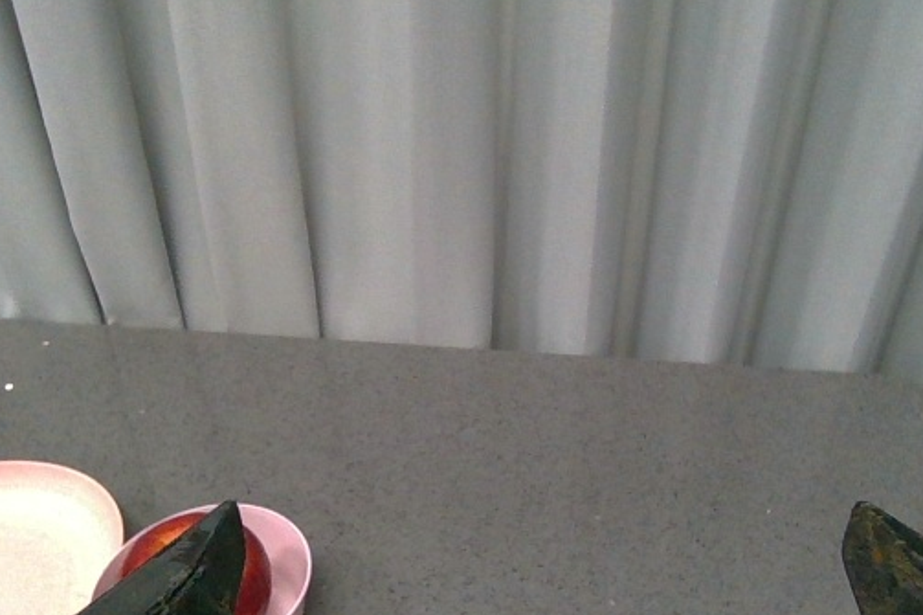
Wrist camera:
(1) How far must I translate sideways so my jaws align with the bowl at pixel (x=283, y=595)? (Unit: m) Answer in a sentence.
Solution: The left-right offset of the bowl at pixel (x=283, y=595) with respect to the end effector is 0.117 m to the left.
